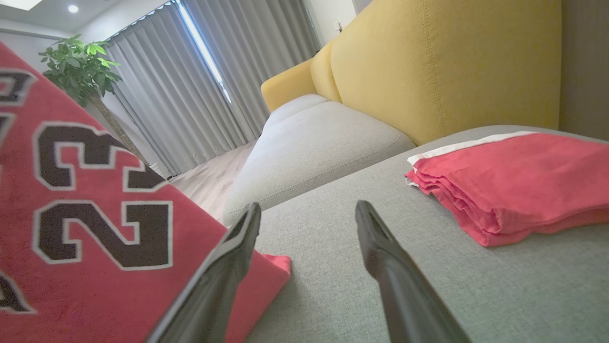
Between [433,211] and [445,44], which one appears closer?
[433,211]

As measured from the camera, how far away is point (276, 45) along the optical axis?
3.164 meters

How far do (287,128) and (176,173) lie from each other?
336.8cm

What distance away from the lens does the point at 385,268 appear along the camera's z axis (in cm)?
7.6

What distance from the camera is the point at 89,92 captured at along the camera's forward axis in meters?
2.698

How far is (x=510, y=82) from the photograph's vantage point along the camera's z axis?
46.6 cm

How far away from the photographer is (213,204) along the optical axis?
5.929ft

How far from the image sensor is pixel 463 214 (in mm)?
219

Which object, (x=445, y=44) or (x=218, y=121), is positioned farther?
(x=218, y=121)

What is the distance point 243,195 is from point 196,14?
3508 mm

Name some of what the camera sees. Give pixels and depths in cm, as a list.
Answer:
- yellow backrest (452, 62): 45.5 cm

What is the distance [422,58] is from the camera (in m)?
0.478

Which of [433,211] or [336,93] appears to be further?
[336,93]

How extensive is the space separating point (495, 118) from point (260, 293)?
590mm

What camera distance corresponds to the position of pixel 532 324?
137 mm

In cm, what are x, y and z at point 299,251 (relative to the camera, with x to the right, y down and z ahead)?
(-0.7, 7.2, 27.8)

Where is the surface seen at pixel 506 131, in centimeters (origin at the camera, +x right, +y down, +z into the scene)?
(31.9, -9.4, 36.1)

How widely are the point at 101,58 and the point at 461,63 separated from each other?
12.560 feet
